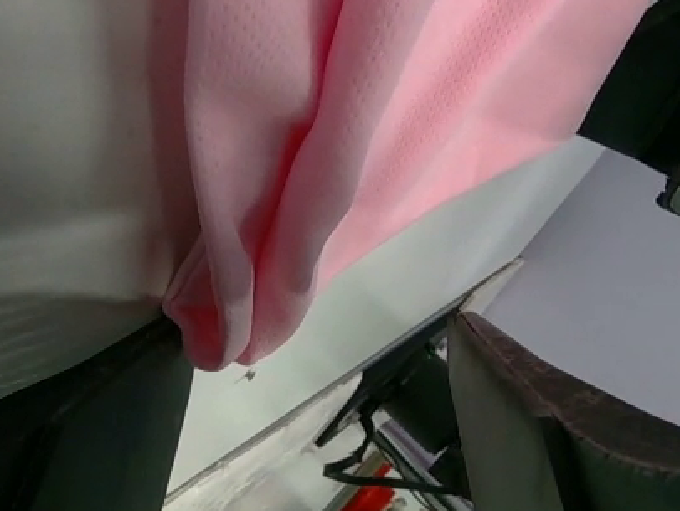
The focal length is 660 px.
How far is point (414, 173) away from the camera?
15.3 centimetres

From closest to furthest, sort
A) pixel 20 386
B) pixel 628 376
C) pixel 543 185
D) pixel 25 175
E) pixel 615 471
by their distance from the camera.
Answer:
pixel 615 471 < pixel 25 175 < pixel 20 386 < pixel 543 185 < pixel 628 376

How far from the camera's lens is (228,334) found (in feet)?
0.423

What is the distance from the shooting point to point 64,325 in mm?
116

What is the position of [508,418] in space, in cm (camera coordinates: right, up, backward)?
(2.5, -2.4, -9.7)

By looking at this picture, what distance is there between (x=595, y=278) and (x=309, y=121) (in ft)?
2.248

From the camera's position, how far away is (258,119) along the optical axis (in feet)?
0.324

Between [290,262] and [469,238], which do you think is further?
[469,238]

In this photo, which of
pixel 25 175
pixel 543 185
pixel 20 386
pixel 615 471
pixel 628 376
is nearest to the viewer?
pixel 615 471

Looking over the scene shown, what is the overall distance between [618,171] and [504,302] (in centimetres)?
19.9

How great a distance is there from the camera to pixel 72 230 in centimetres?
9.9

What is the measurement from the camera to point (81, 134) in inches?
3.40

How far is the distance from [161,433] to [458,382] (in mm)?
63

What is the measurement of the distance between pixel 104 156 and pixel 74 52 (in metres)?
0.020

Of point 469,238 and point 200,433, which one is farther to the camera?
point 469,238

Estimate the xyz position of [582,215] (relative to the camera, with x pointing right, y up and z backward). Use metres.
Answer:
(0.265, 0.044, -0.716)

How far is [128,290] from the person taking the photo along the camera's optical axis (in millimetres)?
125

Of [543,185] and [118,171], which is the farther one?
[543,185]

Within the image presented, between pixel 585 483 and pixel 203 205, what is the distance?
6.8 cm

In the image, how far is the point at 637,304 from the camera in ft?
2.321

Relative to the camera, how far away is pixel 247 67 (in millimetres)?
90

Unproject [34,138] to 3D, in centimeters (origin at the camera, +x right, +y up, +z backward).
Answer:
(-3.8, 1.5, -8.0)

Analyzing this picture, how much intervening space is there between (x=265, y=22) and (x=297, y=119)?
0.020 meters
